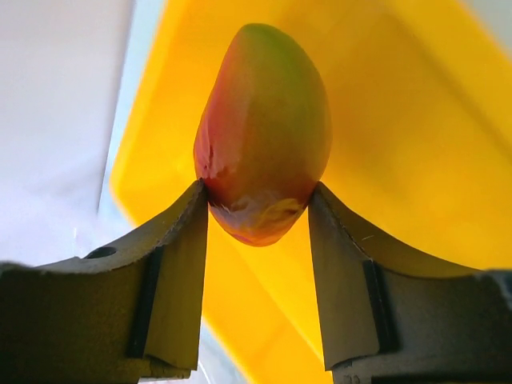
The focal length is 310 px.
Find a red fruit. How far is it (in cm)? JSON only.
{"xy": [264, 128], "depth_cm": 11.3}
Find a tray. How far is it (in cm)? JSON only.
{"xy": [400, 120], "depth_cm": 17.9}
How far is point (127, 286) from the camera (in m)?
0.061
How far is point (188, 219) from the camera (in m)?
0.101
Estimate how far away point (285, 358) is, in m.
0.275
